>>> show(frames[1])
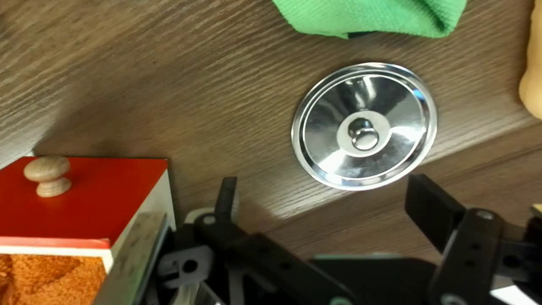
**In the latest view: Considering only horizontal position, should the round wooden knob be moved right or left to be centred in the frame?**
right

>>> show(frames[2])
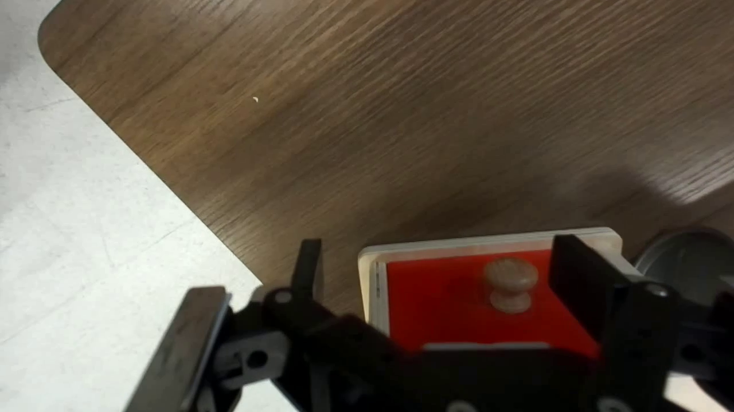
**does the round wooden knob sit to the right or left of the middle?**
right

